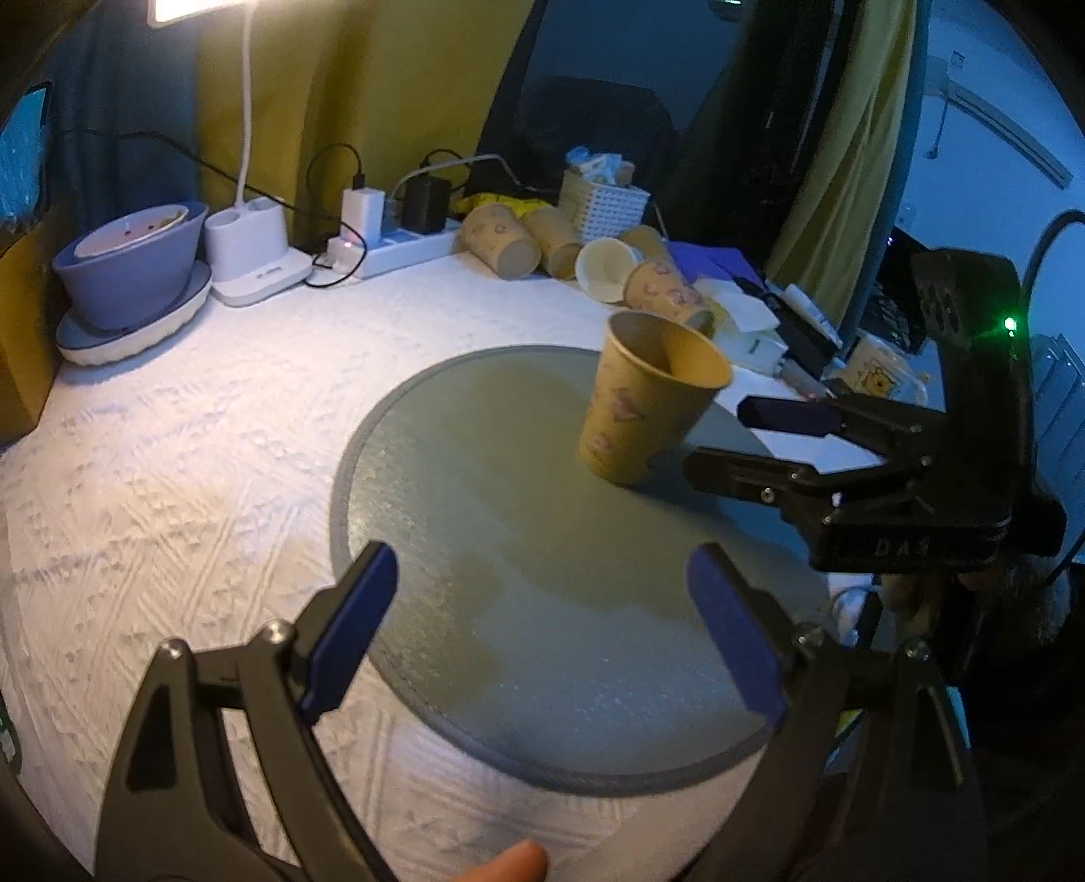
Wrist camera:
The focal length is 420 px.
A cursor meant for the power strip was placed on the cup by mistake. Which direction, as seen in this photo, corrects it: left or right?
left

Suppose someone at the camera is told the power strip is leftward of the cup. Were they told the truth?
yes

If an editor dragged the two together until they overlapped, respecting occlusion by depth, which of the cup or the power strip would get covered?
the power strip

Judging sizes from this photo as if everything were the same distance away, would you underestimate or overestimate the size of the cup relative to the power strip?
overestimate

